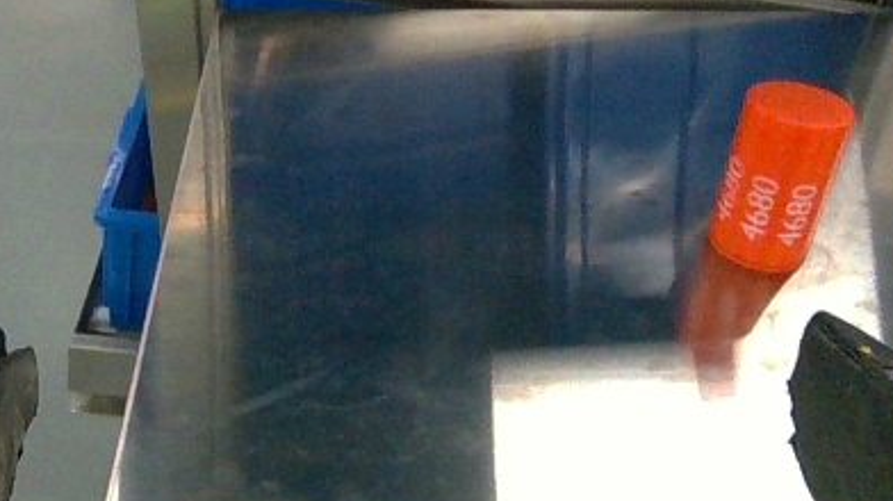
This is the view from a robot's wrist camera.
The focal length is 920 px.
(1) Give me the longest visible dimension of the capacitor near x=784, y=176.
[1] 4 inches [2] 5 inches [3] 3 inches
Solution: 1
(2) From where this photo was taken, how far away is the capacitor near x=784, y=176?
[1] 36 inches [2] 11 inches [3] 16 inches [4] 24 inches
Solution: 3
